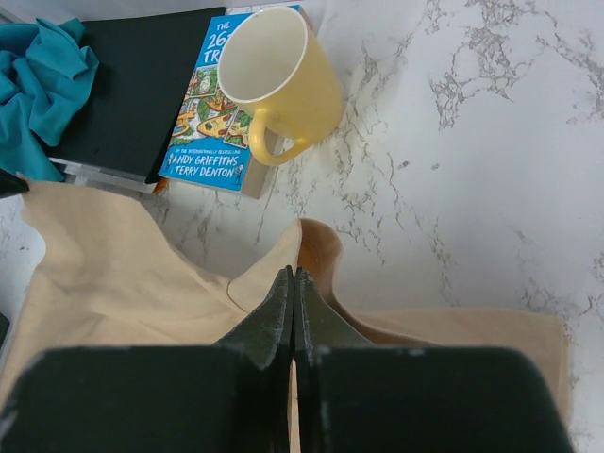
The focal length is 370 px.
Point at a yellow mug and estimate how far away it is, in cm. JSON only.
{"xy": [276, 71], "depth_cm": 32.5}
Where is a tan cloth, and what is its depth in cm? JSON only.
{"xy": [111, 283], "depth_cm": 43.8}
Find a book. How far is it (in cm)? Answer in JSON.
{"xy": [209, 153], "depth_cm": 38.7}
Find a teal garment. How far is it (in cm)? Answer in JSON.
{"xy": [47, 75], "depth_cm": 52.8}
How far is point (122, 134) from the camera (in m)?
0.455
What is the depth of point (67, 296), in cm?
46.8
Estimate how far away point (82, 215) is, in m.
0.459
